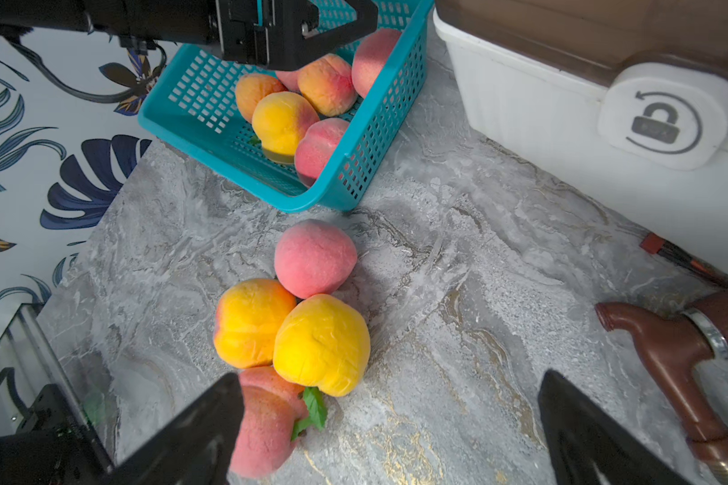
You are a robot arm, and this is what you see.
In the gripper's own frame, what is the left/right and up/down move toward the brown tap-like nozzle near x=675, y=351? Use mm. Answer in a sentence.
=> The sideways and vertical offset from the gripper's axis to the brown tap-like nozzle near x=675, y=351 is 184 millimetres to the right and 73 millimetres down.
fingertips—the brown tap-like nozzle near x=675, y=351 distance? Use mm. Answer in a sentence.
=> The Euclidean distance from the gripper fingertips to the brown tap-like nozzle near x=675, y=351 is 213 millimetres.
